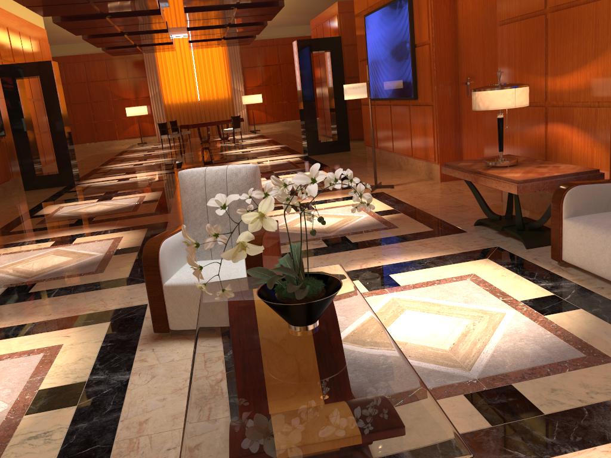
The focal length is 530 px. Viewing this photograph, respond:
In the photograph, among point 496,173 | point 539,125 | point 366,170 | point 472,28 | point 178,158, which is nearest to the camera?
point 496,173

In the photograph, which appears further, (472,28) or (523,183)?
(472,28)

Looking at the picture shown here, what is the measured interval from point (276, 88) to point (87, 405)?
2105 centimetres

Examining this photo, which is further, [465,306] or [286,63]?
[286,63]

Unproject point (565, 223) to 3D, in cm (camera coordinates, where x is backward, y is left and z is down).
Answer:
(-361, -178, 11)

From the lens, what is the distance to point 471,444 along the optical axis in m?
2.04

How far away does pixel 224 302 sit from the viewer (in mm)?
2413

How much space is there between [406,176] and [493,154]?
1.76 meters

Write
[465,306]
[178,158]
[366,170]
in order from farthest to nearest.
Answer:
[178,158]
[366,170]
[465,306]

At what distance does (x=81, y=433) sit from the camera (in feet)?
7.77

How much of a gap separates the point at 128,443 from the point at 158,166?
1104 centimetres

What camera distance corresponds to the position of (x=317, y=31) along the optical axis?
15488 millimetres

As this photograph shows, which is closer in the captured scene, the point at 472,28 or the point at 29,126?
the point at 472,28

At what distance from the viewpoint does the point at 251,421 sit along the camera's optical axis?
4.92 feet

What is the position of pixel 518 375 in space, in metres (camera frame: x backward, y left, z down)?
(-2.47, -0.99, 0.78)

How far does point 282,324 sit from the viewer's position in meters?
2.12

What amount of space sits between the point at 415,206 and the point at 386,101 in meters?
3.28

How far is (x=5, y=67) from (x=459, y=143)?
28.5 feet

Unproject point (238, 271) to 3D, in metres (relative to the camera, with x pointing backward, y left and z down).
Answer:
(-3.20, 0.41, 0.38)

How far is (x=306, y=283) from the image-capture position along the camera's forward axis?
81.1 inches

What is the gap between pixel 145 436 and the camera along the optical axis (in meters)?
2.29

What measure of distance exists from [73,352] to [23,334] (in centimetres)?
59

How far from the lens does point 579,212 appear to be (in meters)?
3.64
